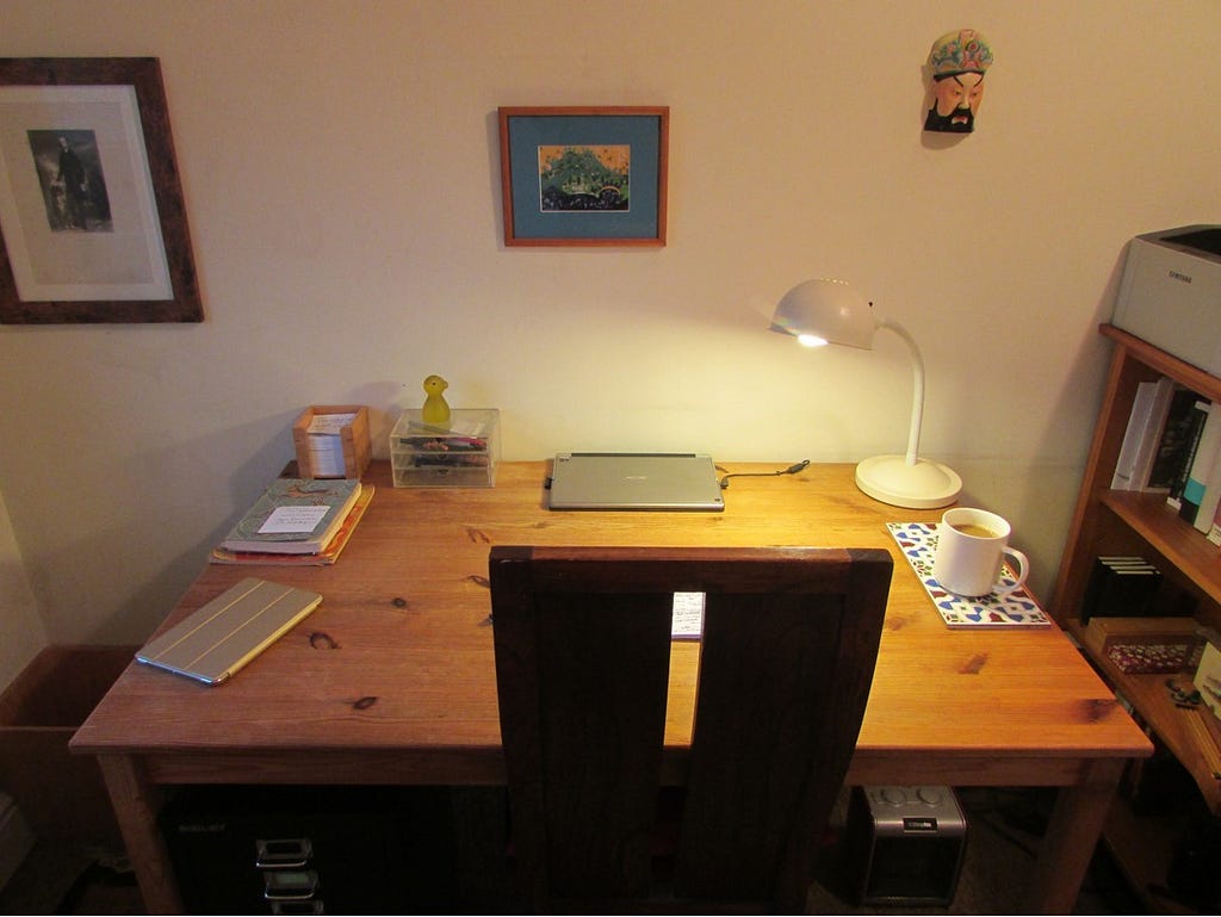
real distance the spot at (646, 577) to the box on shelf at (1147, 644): 109 cm.
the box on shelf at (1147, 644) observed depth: 182 cm.
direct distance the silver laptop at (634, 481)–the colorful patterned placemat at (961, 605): 54 cm.
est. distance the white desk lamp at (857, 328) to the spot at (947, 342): 34 cm.
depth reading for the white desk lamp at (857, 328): 160 cm.
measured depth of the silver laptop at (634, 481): 184 cm.
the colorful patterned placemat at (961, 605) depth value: 155 cm.
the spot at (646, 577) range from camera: 110 cm.
